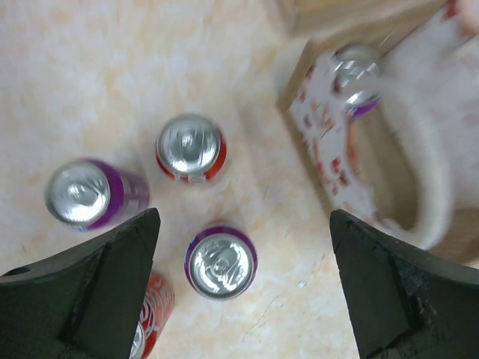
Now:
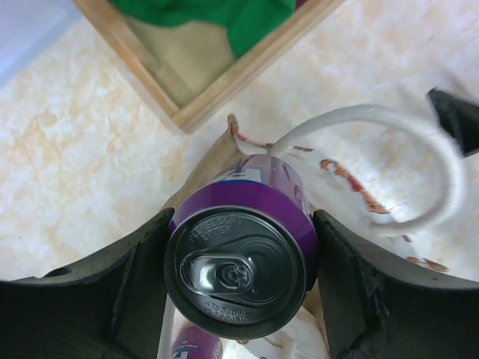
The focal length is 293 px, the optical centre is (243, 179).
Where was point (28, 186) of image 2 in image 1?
[104, 19]
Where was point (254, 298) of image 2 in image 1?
moved
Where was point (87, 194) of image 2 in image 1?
[165, 51]
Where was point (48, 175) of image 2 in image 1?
[131, 17]
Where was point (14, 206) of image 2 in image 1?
[80, 33]
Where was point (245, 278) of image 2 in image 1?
out of view
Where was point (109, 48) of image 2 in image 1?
out of view
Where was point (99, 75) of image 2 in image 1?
out of view
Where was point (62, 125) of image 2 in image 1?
out of view
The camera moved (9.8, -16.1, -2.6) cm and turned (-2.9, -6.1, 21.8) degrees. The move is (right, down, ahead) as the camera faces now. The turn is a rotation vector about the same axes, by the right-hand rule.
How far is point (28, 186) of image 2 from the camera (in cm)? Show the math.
Same point in image 1: (104, 19)
Lens distortion: small
Corrected for the turn = (104, 19) rotated by (2.9, 6.1, -21.8) degrees = (87, 65)
Disparity in y = 65 - 186 = -121 px
Pixels from centre = 65 - 179 = -114 px
Depth = (focal length * move down - pixels from centre * move ahead) / disparity = (293 * (-16.1) - (-114) * (-2.6)) / (-121) = (-4717.3 - 296.4) / (-121) = -5013.7 / (-121) = 41.4 cm
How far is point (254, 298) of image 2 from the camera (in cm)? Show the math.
Same point in image 1: it moved, so can't triangulate
Depth ≈ 11.0 cm
